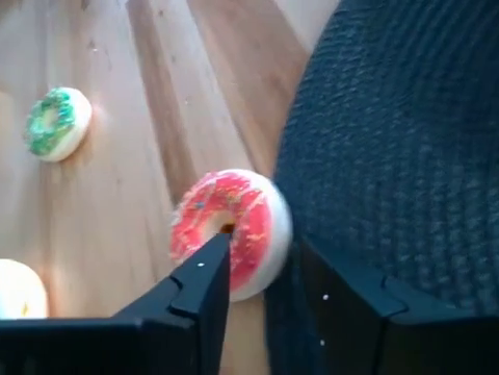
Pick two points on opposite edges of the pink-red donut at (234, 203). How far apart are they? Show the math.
Real size ≈ 4.6 cm
Edges: (184, 194), (283, 262)
Size in pixels = √((283 − 184)² + (262 − 194)²) = 120 px
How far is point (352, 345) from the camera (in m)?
0.07
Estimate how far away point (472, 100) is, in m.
0.11
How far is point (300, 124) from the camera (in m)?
0.14
